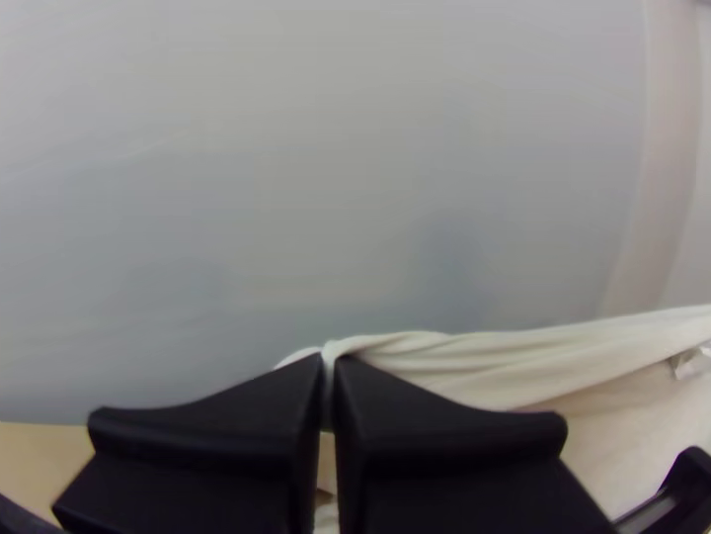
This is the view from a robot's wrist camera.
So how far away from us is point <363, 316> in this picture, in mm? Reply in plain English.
In camera coordinates, point <363, 316> has a depth of 334 millimeters.
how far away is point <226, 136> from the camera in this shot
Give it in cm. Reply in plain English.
The z-distance from the camera to point <226, 136> is 23.3 centimeters.
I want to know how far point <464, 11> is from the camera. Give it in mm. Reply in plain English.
The z-distance from the camera to point <464, 11> is 243 millimeters.
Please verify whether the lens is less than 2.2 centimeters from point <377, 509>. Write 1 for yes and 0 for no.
0
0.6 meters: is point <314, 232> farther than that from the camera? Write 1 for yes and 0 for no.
0
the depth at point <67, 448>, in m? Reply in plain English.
The camera sees point <67, 448> at a depth of 0.229 meters.
